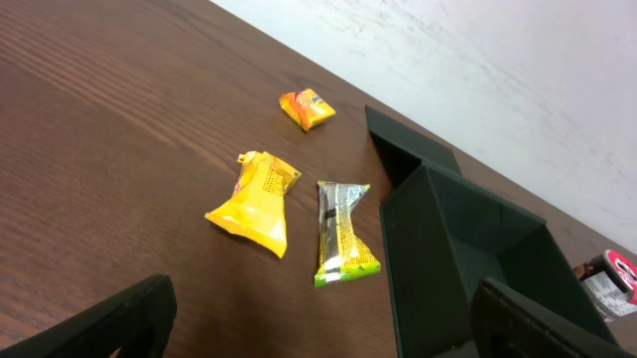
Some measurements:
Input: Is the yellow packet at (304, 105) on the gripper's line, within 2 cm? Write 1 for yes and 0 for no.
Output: 0
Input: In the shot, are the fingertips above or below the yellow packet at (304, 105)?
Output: below
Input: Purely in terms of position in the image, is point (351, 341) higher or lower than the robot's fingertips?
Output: lower
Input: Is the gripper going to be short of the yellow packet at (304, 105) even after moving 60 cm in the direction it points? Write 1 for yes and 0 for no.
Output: 0
